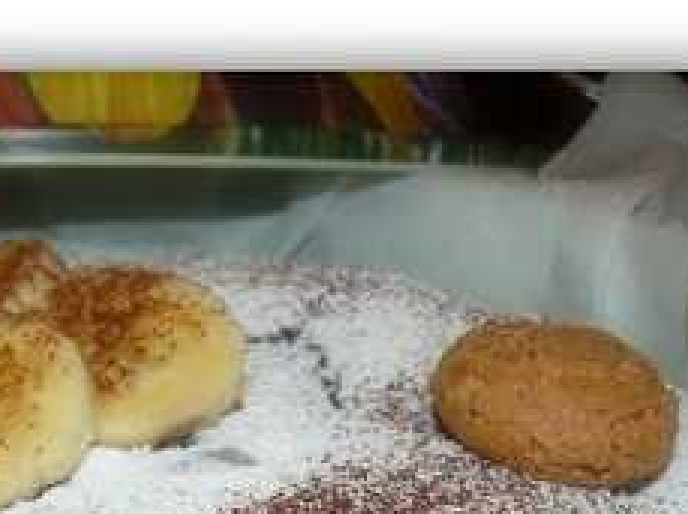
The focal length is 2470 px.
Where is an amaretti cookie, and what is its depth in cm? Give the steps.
Position in the image: (557, 401)
Edges: (437, 368), (674, 434)
Span in pixels = sqrt((674 - 437)^2 + (434 - 368)^2) = 246 px
Real span ≈ 3.5 cm
Distance from the camera = focal length * real span / span in pixels = 2470 * 3.5 / 246 = 35.1 cm
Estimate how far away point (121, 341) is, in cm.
36.1
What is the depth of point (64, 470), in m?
0.348
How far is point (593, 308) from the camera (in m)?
0.415
